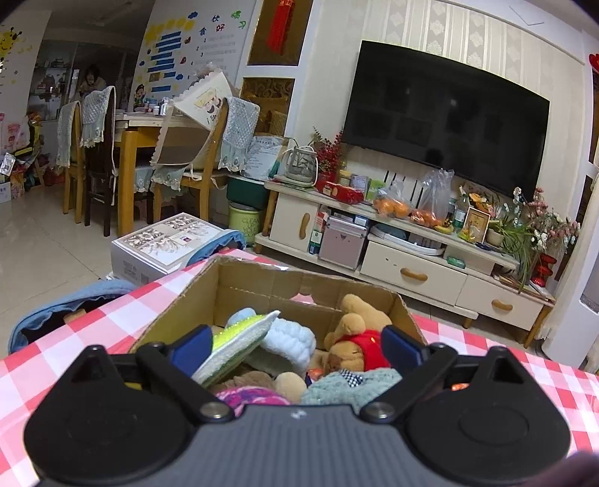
Question: I want the one farther from the camera, the spot at x=420, y=130 or the teal knit seen at x=344, y=386.
A: the spot at x=420, y=130 B: the teal knit seen at x=344, y=386
Answer: A: the spot at x=420, y=130

Question: Distance of the spot at x=161, y=172 from the lens?
A: 0.380 meters B: 2.745 meters C: 0.734 meters D: 1.419 meters
Answer: D: 1.419 meters

Question: Tell me the distance from the viewpoint to the cardboard box seen at x=262, y=285.
A: 0.475 meters B: 0.293 meters C: 0.181 meters D: 0.771 meters
Answer: B: 0.293 meters

Question: How far is the spot at x=161, y=172 to the spot at x=396, y=141?
A: 1.328 meters B: 2.883 meters C: 6.257 meters D: 13.580 meters
Answer: A: 1.328 meters

Question: Is the white carton seen at x=165, y=244 less than 0.37 meters away from where the picture was taken?
A: Yes B: No
Answer: B: No

Question: What is the depth value of the TV cabinet seen at x=412, y=270?
A: 2.202 meters B: 1.264 meters
Answer: B: 1.264 meters

